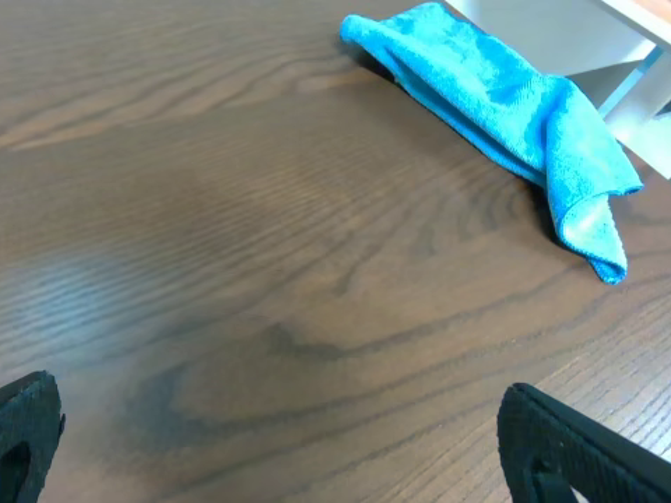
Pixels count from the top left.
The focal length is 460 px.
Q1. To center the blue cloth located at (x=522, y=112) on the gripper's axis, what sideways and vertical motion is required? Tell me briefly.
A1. That's 198 millimetres right and 20 millimetres up.

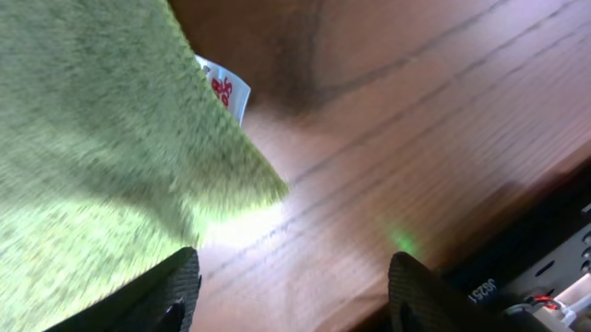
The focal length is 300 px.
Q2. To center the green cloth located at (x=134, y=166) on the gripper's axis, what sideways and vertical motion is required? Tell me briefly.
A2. That's 54 millimetres left and 28 millimetres up.

